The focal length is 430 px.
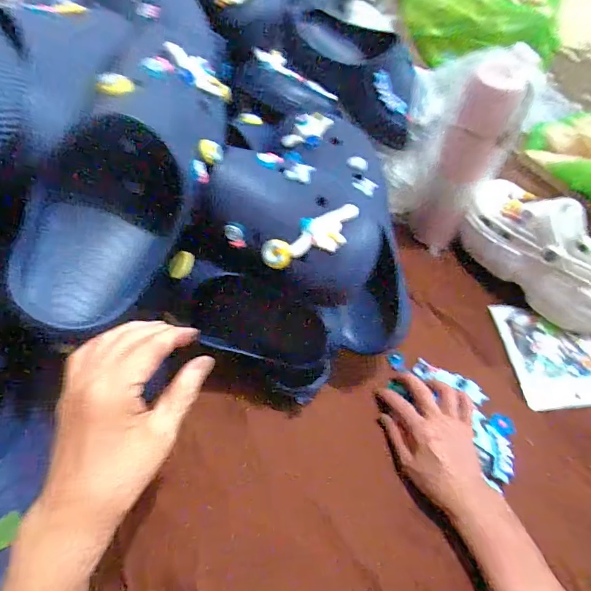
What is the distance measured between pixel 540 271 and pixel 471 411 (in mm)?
204

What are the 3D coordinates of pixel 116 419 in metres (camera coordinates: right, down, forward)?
(-0.101, 0.070, 0.242)

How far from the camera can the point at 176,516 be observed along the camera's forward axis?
1.366 ft

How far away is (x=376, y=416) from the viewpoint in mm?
478

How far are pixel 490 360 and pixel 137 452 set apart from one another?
0.451 metres

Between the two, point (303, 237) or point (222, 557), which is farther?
point (222, 557)

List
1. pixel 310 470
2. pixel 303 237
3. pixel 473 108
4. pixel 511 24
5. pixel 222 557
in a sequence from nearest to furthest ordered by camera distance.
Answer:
pixel 303 237 < pixel 222 557 < pixel 310 470 < pixel 473 108 < pixel 511 24

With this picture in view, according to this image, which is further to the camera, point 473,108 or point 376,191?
point 473,108

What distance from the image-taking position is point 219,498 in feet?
1.421

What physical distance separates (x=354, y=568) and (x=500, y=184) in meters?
0.530

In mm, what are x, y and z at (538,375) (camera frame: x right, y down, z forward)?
(294, 97, 519)

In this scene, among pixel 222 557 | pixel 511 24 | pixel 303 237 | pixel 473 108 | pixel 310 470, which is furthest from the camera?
pixel 511 24

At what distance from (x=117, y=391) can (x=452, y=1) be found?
2.991 ft

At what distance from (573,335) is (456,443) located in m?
0.239

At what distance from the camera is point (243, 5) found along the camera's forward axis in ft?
1.854

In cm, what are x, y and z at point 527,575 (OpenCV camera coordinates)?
(19.8, 23.9, 36.5)

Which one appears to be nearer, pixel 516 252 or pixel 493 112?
pixel 493 112

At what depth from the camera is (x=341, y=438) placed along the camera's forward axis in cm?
46.7

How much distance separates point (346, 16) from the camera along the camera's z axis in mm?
724

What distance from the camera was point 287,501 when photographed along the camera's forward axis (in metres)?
0.439

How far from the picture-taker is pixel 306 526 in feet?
1.405

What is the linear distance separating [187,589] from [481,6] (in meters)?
0.980

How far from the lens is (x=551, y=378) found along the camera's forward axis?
51.7 cm
